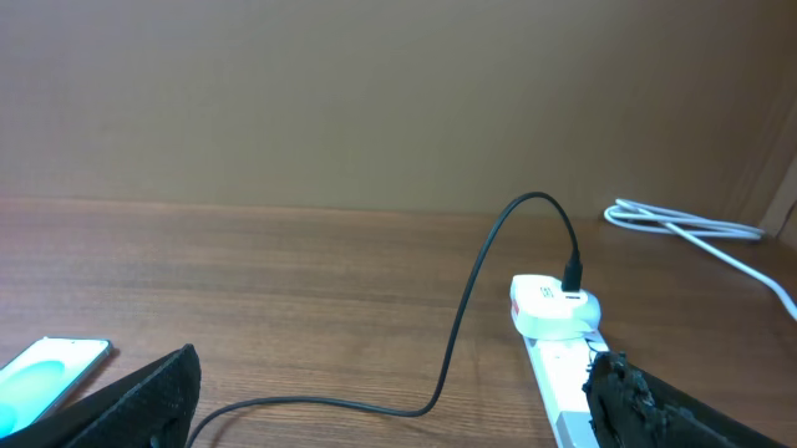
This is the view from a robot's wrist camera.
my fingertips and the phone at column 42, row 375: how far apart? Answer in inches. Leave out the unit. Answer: 14.4
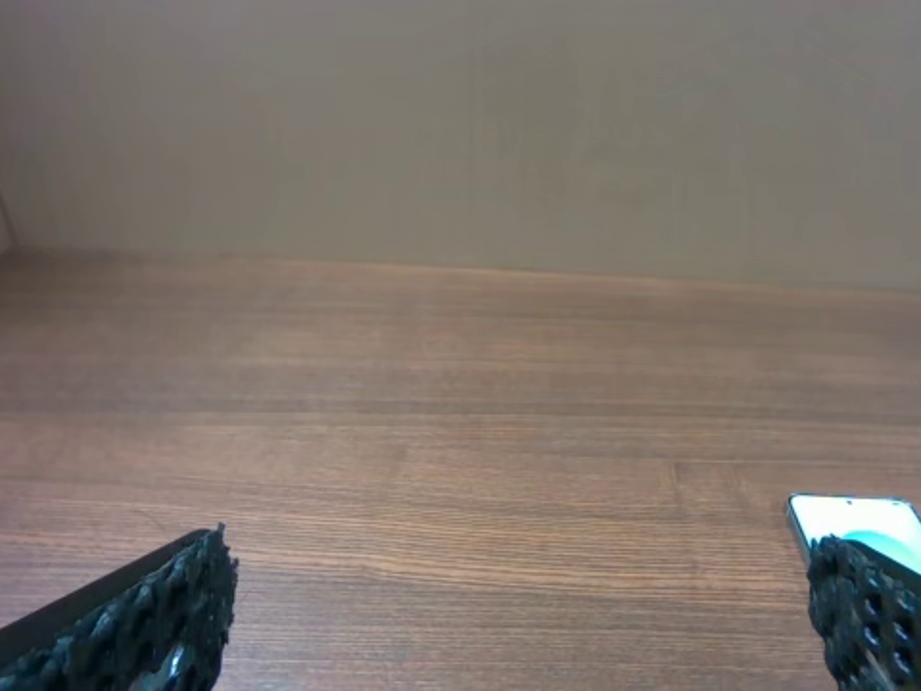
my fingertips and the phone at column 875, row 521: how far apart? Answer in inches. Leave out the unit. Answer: 12.3
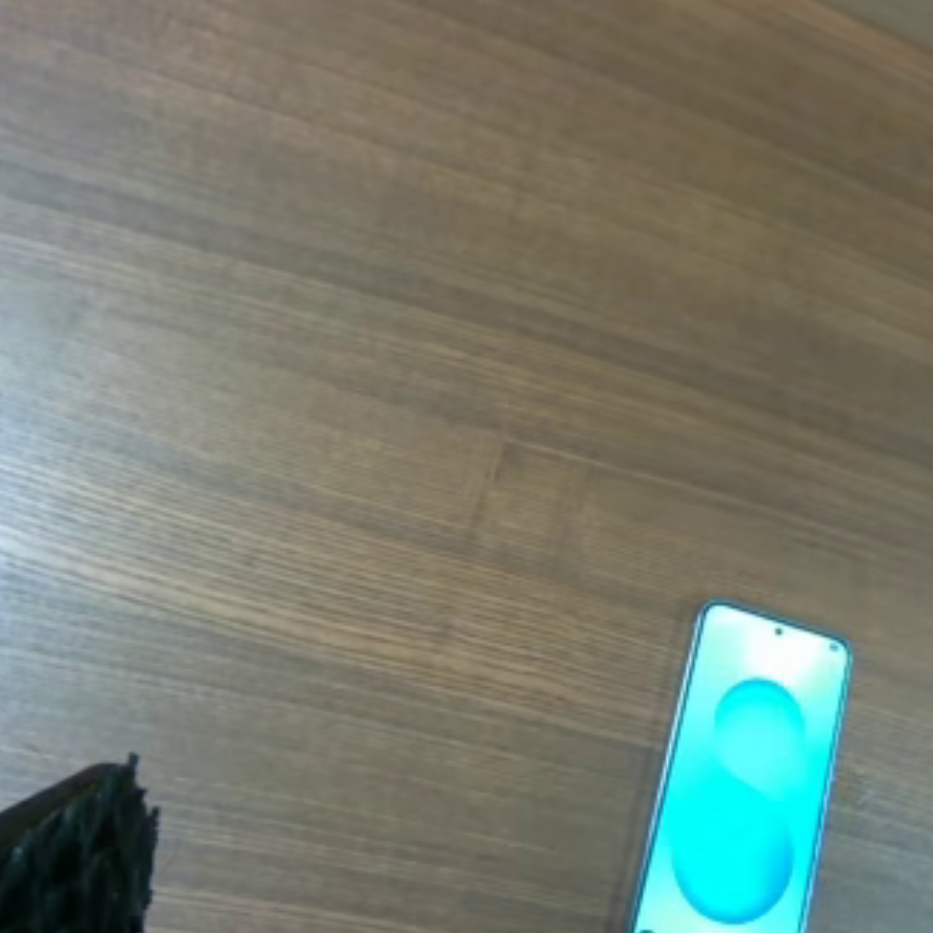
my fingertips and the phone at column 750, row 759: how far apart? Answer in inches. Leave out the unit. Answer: 11.7
